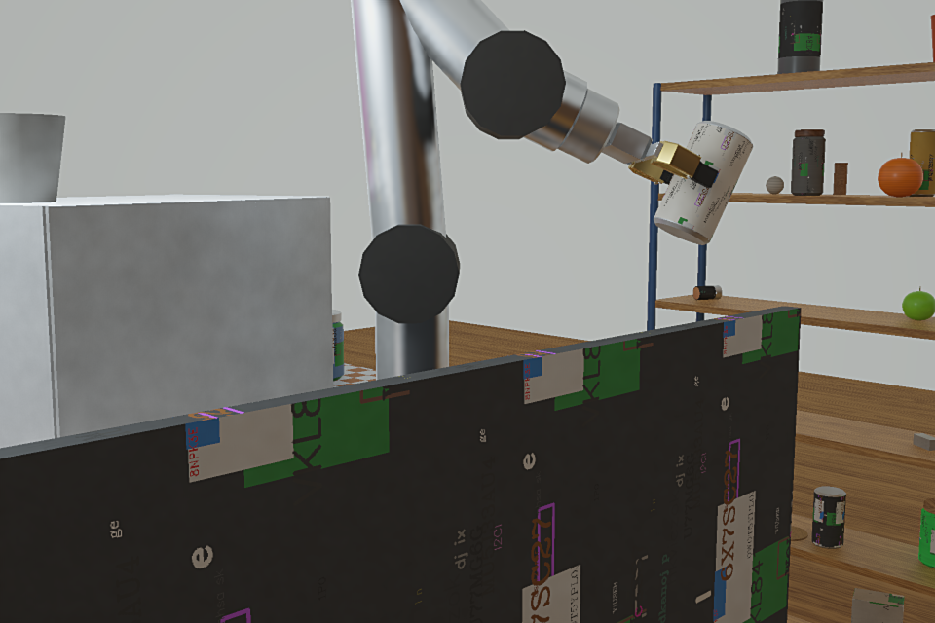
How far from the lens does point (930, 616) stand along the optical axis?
251.3 cm

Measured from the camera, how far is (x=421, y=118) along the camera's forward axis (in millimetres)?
1083

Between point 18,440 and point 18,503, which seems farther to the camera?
point 18,440

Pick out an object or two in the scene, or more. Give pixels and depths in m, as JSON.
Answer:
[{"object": "can", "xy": [695, 201], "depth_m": 1.091}]

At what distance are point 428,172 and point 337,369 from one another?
470mm

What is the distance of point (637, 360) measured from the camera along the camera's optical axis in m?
0.87

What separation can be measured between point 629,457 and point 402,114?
0.44 m

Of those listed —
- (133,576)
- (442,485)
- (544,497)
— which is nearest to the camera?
(133,576)

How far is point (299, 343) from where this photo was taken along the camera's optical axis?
119.9 cm

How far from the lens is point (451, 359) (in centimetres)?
597.3

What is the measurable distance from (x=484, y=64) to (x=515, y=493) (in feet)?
1.51

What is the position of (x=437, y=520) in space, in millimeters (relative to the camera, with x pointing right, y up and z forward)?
(-21, -147, 722)

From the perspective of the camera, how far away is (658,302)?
243.0cm

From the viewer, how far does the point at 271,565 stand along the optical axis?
0.62 meters

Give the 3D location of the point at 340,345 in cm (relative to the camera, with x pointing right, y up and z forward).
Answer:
(-18.3, -4.8, 147.8)

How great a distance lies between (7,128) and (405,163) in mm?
383

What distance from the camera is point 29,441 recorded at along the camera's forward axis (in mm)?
904
